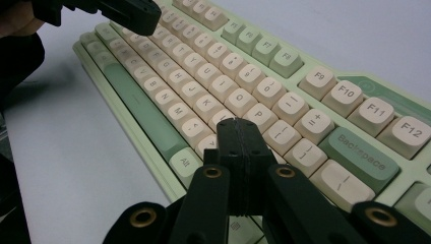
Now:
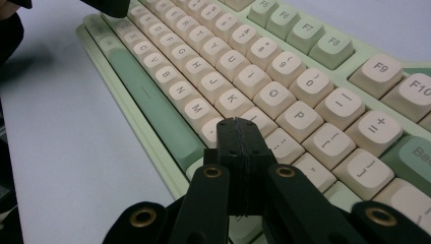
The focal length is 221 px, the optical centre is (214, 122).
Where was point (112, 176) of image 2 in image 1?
[106, 171]
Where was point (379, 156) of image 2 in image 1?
[318, 143]
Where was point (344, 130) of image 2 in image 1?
[293, 125]
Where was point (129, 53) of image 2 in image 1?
[121, 66]
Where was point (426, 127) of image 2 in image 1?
[351, 121]
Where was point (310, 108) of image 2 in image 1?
[267, 108]
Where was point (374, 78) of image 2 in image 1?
[315, 84]
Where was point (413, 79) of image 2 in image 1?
[340, 85]
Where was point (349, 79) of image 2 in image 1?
[298, 86]
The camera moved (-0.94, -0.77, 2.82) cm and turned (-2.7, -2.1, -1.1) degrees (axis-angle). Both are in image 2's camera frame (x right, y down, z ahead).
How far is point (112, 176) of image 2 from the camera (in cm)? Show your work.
Same point in image 1: (106, 171)
Lens distortion: small
Corrected for the turn = (106, 171) rotated by (2.7, 2.1, 1.1) degrees = (116, 158)
Disparity in y = 158 - 176 = -18 px
Pixels from centre = 158 - 122 = 36 px
Depth = (focal length · move down - pixels from centre · move ahead) / disparity = (221 · (-0.77) - 36 · 2.82) / (-18) = (-170.17 - 101.52) / (-18) = -271.69 / (-18) = 15.1 cm
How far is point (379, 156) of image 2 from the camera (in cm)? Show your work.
Same point in image 1: (318, 143)
Lens distortion: small
Corrected for the turn = (318, 143) rotated by (2.7, 2.1, 1.1) degrees = (327, 135)
Disparity in x = 327 - 379 = -52 px
Pixels from centre = 327 - 214 = 113 px
Depth = (focal length · move right - pixels from centre · move ahead) / disparity = (221 · (-0.94) - 113 · 2.82) / (-52) = (-207.74 - 318.66) / (-52) = -526.4 / (-52) = 10.1 cm
